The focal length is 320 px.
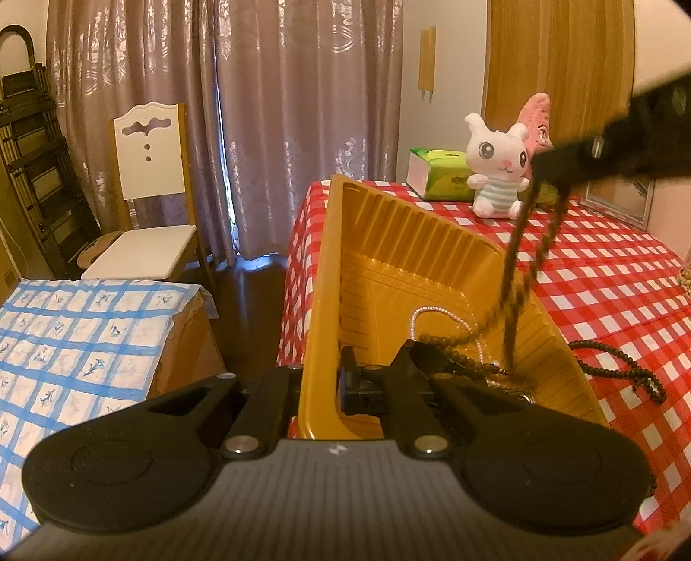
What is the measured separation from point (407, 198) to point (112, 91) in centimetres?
153.8

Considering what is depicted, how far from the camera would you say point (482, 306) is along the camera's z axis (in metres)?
0.296

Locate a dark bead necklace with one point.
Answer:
[518, 276]

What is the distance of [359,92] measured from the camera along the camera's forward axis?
122.9 cm

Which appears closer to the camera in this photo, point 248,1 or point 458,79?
point 458,79

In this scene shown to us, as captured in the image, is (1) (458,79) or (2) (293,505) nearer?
(2) (293,505)

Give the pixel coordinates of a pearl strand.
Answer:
(429, 309)

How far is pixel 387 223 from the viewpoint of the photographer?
307 millimetres

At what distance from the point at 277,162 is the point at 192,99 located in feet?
1.637

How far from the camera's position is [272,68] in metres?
1.162

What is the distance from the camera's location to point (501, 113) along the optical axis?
0.552m

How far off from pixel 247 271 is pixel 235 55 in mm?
1083

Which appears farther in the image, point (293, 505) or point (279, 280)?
point (279, 280)

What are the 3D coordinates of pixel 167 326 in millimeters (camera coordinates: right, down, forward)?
(-382, 122, 645)

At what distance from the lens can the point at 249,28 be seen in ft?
3.447

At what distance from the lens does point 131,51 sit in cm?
100.2

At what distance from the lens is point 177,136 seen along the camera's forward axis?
1039 millimetres

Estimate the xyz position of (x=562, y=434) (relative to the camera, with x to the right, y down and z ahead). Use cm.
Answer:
(5.0, 3.6, 5.2)

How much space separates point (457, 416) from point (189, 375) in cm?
79.2
